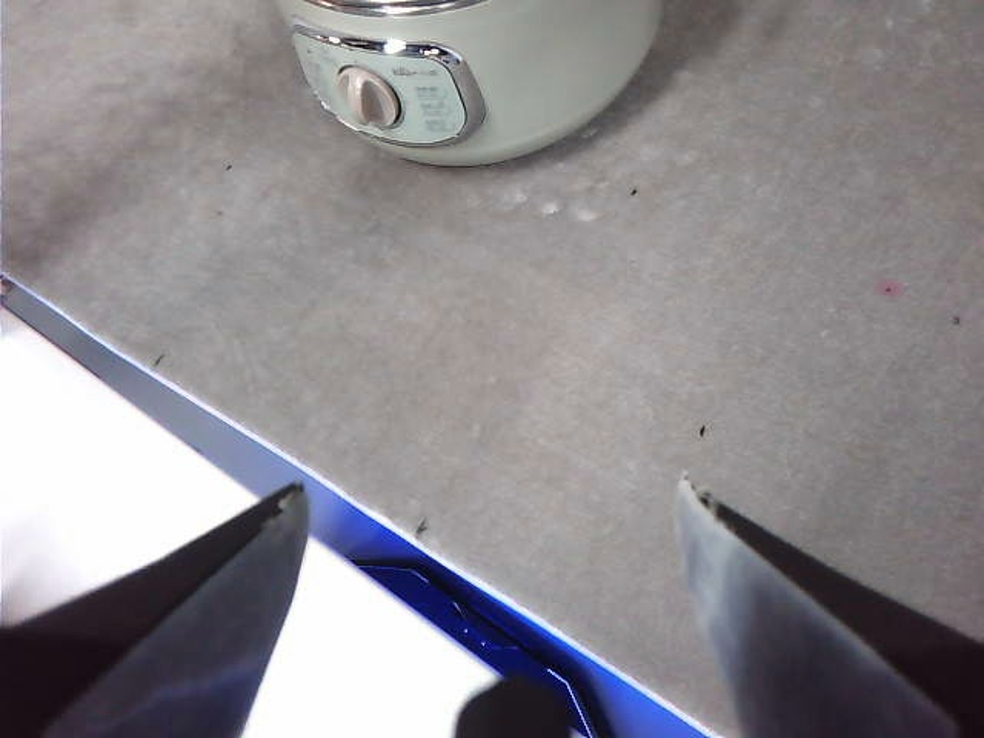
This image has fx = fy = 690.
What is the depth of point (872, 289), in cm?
38.6
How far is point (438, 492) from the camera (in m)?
0.38
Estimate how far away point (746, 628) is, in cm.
10.6
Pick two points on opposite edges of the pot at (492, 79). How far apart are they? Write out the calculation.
Real size ≈ 20.0 cm
Opposite edges: (308, 83), (626, 83)
Size in the image = 626 − 308 = 318 px
